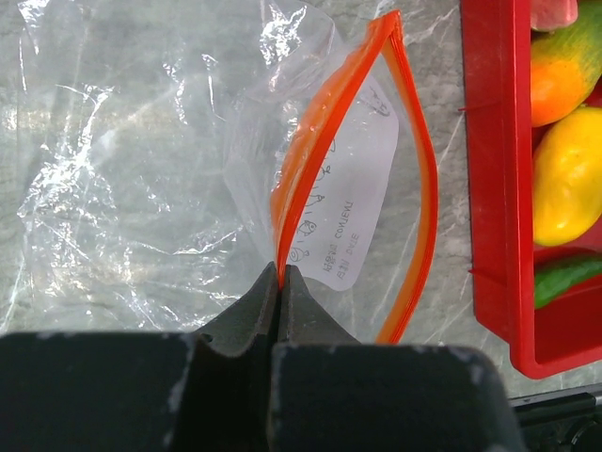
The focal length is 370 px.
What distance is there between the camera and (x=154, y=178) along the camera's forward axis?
0.273 m

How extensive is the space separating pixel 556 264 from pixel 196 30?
1.229 ft

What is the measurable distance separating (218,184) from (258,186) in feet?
0.100

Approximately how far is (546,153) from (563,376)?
0.264m

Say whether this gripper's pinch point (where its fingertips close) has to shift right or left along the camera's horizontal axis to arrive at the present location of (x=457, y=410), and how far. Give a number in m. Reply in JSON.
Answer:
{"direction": "right", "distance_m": 0.019}

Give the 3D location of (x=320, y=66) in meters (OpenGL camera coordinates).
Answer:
(0.016, 0.126, -0.286)

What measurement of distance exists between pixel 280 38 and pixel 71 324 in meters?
0.268

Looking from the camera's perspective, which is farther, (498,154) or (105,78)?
(498,154)

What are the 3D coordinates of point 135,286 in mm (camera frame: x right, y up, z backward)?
(-127, -45, -283)

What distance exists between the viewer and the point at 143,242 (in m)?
0.279

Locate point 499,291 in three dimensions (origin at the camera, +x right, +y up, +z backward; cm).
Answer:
(16.7, -5.2, -30.4)

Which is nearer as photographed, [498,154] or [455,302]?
[498,154]

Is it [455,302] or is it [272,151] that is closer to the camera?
[272,151]

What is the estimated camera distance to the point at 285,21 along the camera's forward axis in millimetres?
274

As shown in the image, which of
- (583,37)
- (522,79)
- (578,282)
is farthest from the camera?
(578,282)

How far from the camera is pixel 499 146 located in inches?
10.85

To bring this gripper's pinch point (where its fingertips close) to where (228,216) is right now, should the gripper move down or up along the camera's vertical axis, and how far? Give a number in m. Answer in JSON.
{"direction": "up", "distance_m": 0.027}

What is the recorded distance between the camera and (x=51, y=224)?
0.860 ft

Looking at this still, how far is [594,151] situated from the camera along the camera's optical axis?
0.292m

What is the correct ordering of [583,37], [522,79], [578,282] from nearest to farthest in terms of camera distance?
[522,79] < [583,37] < [578,282]

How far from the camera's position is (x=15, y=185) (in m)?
0.253

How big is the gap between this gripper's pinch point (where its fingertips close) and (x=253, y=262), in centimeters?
15.5

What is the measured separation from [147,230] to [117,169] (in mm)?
49

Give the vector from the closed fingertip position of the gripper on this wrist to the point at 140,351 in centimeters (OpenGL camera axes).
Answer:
(-0.8, 0.7, 11.7)

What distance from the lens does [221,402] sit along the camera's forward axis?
0.050m

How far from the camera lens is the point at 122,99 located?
0.848 feet

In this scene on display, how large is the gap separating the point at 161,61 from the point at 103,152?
0.076 metres
